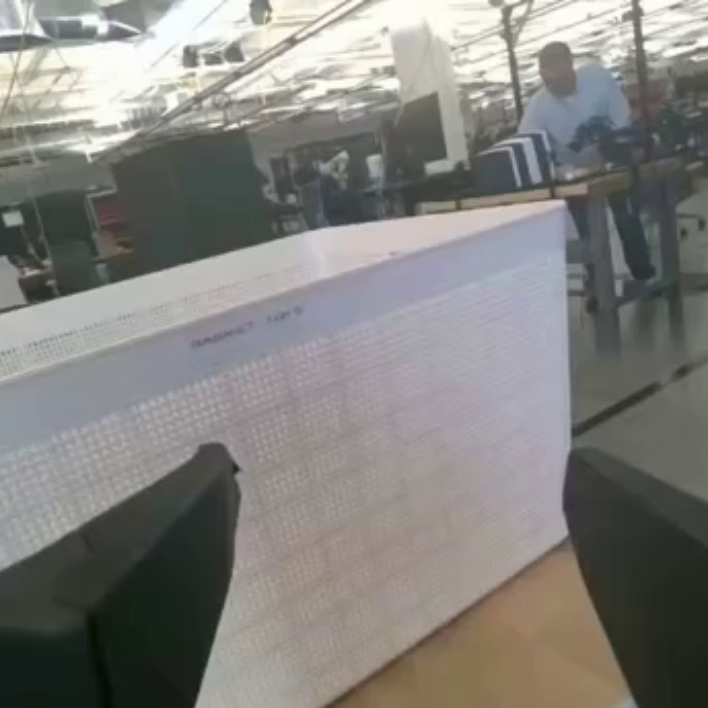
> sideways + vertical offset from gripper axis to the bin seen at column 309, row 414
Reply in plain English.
Aligning the claw with the bin seen at column 309, row 414 in the tool frame takes 2.8 centimeters to the left and 7.1 centimeters down.
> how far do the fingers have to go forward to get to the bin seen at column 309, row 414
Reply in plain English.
Along the gripper's pointing direction, the bin seen at column 309, row 414 lies ahead of the fingertips by 18.5 centimeters.
